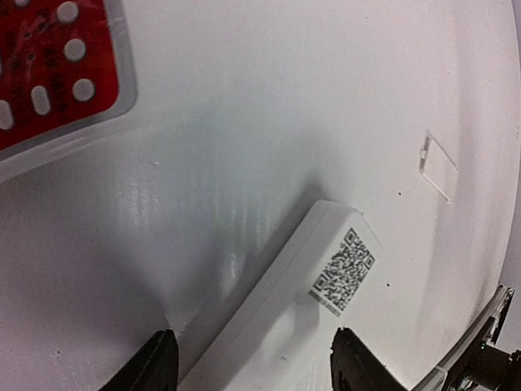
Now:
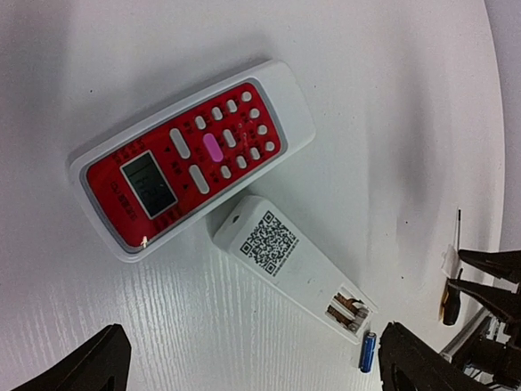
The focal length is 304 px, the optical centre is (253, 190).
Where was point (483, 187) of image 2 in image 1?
[501, 157]
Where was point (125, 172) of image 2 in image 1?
out of view
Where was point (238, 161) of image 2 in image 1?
moved
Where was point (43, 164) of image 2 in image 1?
out of view
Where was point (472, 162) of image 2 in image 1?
[491, 120]
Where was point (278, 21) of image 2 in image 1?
out of view
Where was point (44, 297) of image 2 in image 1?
out of view
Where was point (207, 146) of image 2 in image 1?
out of view
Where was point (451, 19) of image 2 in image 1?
out of view
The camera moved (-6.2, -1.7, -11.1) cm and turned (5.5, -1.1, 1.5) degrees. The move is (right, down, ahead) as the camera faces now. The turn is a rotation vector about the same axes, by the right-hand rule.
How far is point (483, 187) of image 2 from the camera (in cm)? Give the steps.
Match in image 1: (501, 157)
Lens distortion: too large to triangulate
Depth by eye ≈ 39.1 cm
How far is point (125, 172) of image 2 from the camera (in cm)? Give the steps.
Match in image 1: out of view, so can't triangulate
Depth by eye ≈ 12.3 cm
